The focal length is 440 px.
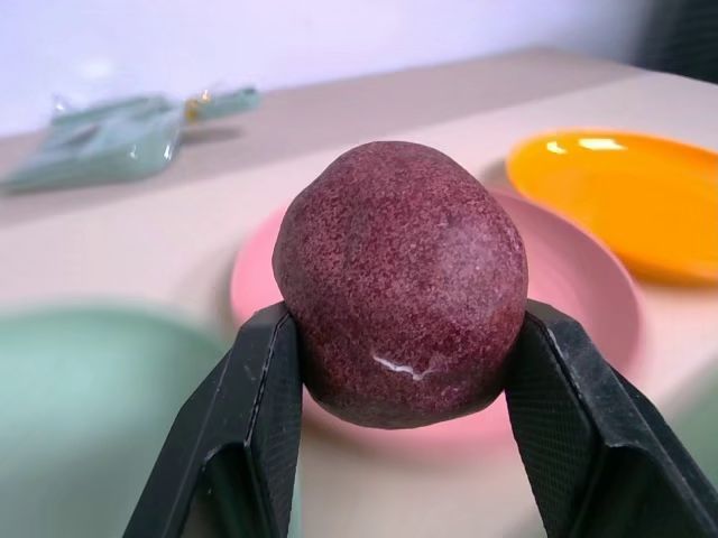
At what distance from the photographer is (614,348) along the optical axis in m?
0.19

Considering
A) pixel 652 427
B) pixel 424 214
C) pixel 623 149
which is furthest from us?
pixel 623 149

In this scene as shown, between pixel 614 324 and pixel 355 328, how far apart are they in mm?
171

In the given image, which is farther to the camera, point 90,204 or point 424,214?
point 90,204

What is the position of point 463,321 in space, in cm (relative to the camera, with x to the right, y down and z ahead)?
(1.8, 0.9, 7.7)

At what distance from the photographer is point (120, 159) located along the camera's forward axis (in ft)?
1.13

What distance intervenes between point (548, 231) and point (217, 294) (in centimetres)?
18.9

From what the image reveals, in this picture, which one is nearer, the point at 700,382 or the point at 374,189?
the point at 374,189

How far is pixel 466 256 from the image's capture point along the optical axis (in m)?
0.08

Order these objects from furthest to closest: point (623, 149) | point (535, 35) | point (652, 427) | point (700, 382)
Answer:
1. point (535, 35)
2. point (623, 149)
3. point (700, 382)
4. point (652, 427)

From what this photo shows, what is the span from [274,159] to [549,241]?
0.23 m

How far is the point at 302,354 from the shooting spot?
8.9 centimetres

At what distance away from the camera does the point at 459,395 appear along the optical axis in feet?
0.26

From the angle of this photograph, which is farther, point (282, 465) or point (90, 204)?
point (90, 204)

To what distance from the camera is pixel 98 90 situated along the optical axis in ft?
1.43

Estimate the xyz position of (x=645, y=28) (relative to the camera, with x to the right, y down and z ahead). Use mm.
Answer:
(593, -503, 904)

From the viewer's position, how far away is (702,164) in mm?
351

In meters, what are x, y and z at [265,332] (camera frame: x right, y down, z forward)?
(-0.017, 0.011, 0.080)

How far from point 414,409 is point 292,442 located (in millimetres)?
23

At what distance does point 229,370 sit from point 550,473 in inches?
2.16

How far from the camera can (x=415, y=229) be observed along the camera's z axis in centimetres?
8.2

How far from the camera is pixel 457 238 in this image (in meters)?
0.08

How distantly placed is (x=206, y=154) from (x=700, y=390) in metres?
0.37
